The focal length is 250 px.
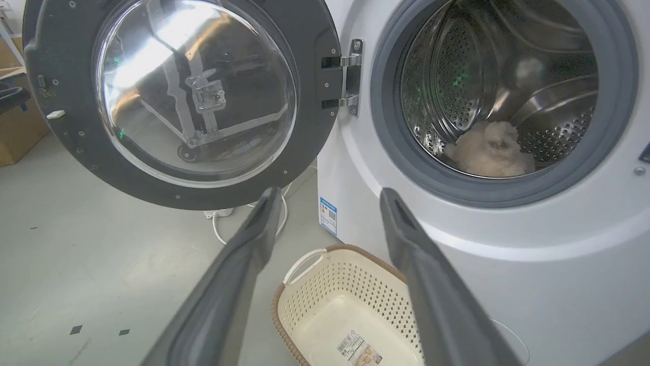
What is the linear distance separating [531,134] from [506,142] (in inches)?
8.97

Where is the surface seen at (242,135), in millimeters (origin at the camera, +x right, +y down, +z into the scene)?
(-130, -75, 406)

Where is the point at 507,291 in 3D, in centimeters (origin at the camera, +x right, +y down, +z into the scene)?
(29.9, 17.8, 39.0)

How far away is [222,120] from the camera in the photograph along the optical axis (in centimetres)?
38.8

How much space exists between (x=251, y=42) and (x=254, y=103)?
0.276 feet

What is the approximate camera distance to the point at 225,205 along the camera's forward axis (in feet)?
1.679

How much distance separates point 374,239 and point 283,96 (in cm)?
39.8

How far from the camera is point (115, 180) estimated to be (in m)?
0.415

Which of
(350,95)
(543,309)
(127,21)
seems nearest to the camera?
(127,21)

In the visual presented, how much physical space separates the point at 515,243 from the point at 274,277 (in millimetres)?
546

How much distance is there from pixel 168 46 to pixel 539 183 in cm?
52.8

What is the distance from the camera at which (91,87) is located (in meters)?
0.338

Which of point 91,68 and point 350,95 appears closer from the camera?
point 91,68

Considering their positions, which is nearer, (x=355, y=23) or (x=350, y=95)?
(x=355, y=23)

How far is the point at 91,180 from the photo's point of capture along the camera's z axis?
1.080 metres

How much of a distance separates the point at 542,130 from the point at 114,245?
4.105 ft

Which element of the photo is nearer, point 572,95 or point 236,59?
point 236,59

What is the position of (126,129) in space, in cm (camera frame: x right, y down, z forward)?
(-29.2, -7.8, 36.2)

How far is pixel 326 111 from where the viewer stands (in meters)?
0.481

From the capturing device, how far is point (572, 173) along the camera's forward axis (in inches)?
11.33

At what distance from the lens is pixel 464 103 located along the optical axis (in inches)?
27.22

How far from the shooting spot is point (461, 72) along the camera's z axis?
663mm

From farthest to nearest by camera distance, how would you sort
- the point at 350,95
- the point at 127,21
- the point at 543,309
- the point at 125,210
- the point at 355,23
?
the point at 125,210 → the point at 350,95 → the point at 355,23 → the point at 543,309 → the point at 127,21
